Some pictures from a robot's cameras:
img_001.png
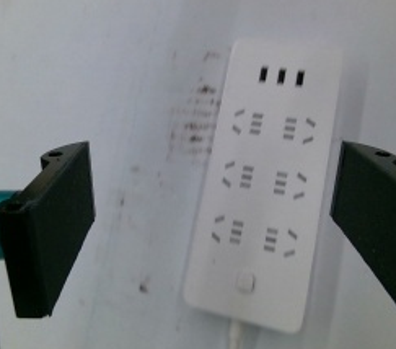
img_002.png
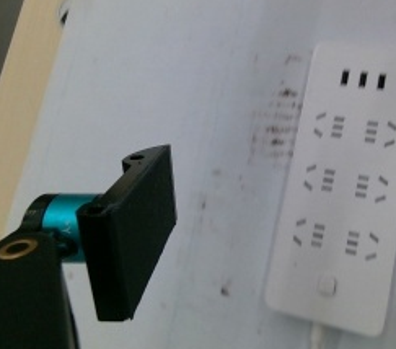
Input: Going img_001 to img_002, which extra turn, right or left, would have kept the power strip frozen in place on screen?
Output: right
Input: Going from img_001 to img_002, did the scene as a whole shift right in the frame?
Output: yes
